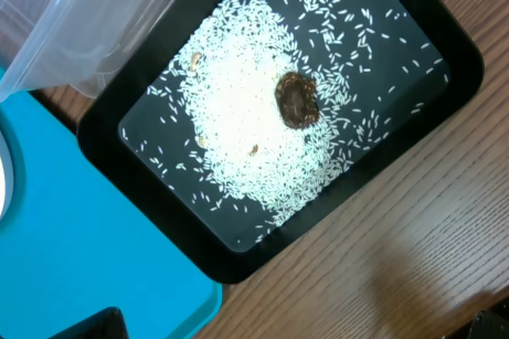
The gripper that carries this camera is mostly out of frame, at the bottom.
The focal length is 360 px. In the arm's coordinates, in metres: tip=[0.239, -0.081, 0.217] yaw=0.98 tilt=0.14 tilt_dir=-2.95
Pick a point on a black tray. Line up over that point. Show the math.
Black tray: at (226, 260)
Going straight down, the gripper lands at: (323, 152)
Offset right in the picture ≈ -0.089 m
Offset up in the picture ≈ -0.104 m
Picture right, in the arm's axes = (cos(yaw), sin(yaw)) = (cos(0.98), sin(0.98)) = (0.557, 0.830)
Picture up, in the arm's axes = (-sin(yaw), cos(yaw)) = (-0.830, 0.557)
Move = offset right · picture right + offset up · picture up = -0.089 · (0.557, 0.830) + (-0.104) · (-0.830, 0.557) = (0.037, -0.132) m
Target = tip + move = (0.239, -0.081) + (0.037, -0.132) = (0.276, -0.213) m
Length of the move = √(0.037² + (-0.132)²) = 0.137 m
Lined up already (within 0.02 m)? 0.137 ≥ 0.02, so no
